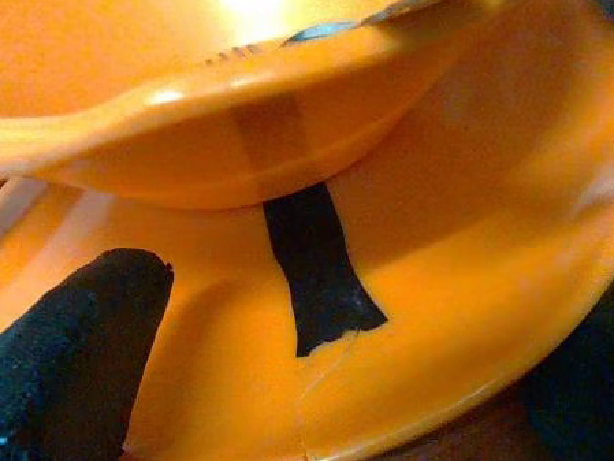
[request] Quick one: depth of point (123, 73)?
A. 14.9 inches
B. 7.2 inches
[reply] B.
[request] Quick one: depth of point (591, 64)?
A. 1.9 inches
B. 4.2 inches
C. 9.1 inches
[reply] B.
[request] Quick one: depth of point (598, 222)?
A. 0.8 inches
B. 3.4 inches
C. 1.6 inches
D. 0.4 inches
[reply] B.
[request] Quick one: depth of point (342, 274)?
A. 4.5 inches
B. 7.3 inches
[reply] A.
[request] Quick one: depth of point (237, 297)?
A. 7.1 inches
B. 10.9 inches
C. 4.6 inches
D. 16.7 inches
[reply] C.
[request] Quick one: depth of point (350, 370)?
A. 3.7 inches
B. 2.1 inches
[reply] A.
